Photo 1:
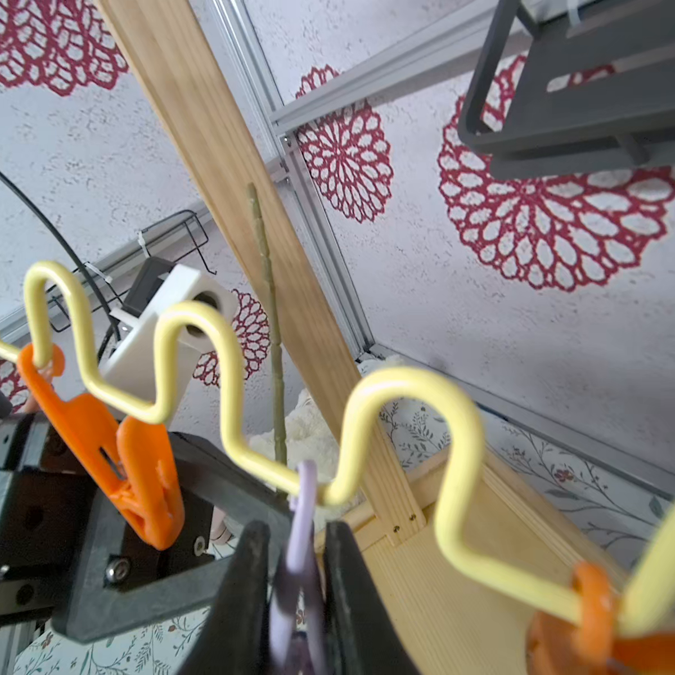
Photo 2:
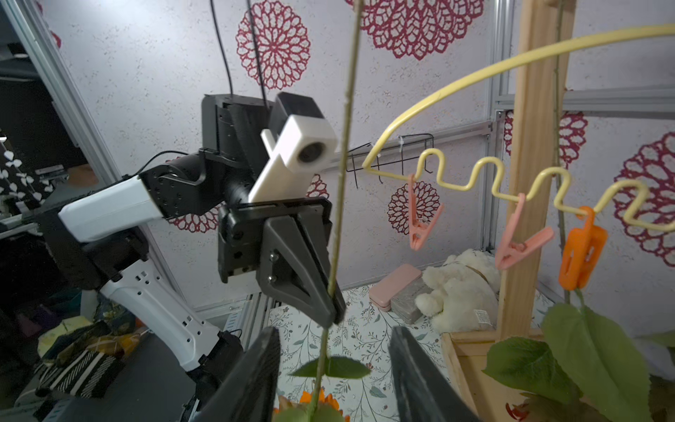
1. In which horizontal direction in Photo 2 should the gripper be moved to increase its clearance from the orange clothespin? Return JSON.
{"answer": "left"}
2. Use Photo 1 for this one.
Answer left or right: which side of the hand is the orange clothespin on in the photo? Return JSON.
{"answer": "left"}
